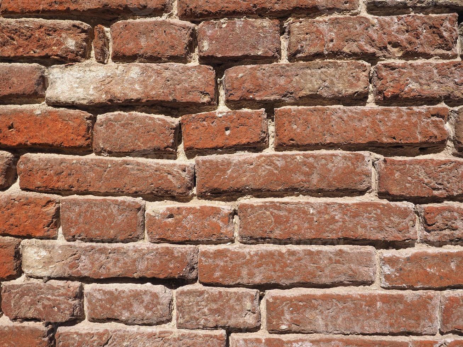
Query: What's the real length of the red brick near (x=327, y=221), longest dimension? Use centimetres.
Result: 24.8 cm
Query: Tell me the distance from the viewpoint to the red brick near (x=327, y=221). Use centimetres.
Result: 46.6 cm
